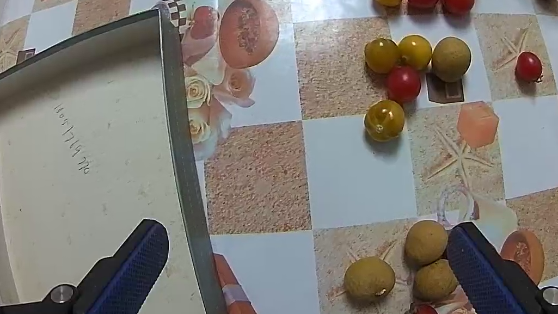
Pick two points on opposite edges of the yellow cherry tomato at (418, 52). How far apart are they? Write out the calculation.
Actual span ≈ 2.2 cm
Opposite edges: (400, 40), (430, 60)
Span in the image = √((430 − 400)² + (60 − 40)²) = 36 px
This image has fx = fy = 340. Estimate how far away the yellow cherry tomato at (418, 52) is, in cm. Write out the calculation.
Distance = focal length × actual span ÷ span in the image = 340 × 2.2 ÷ 36 = 20.8 cm
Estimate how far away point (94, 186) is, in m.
0.20
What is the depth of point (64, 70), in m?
0.21
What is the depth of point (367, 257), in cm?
17.5
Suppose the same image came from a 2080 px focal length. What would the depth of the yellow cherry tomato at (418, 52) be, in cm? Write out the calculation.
Distance = focal length × actual span ÷ span in the image = 2080 × 2.2 ÷ 36 = 127.1 cm
